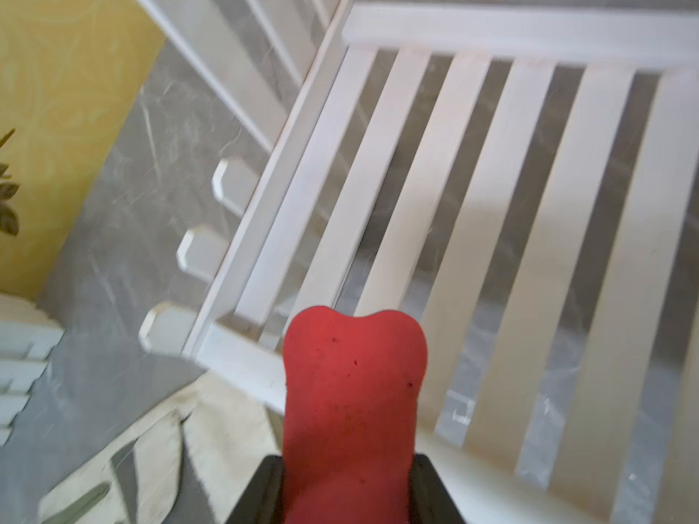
**how much further is the point at (601, 108) than the red whiteboard eraser @ (350, 388) from the cam
Report lengths in cm. Answer in a sentence.**
From the camera, the point at (601, 108) is more distant than the red whiteboard eraser @ (350, 388) by 8.1 cm.

**Judging by depth only, is the point at (180, 173) nearer to the viewer than the point at (150, 511)? Write 1 for yes and 0 for no.**
0

**At what distance from the camera does the point at (256, 94) appear in cm? Answer in a sentence.**
The depth of the point at (256, 94) is 18.2 cm.

**Distance of the point at (119, 512) from the lens in cm? Answer in a sentence.**
The point at (119, 512) appears at a camera distance of 32.1 cm.

**Could you work out the distance between the red whiteboard eraser @ (350, 388) and the point at (180, 173) in cm? Answer in a sentence.**
The estimated distance from the point at (180, 173) to the red whiteboard eraser @ (350, 388) is 41.1 cm.

**How far away does the point at (67, 315) sit from the point where this was shot in cm? Answer in a sentence.**
In camera coordinates, the point at (67, 315) has a depth of 41.9 cm.

**How far does the camera sit from the point at (344, 520) in cm? Answer in a sentence.**
Seen from the camera, the point at (344, 520) lies at a depth of 8.2 cm.

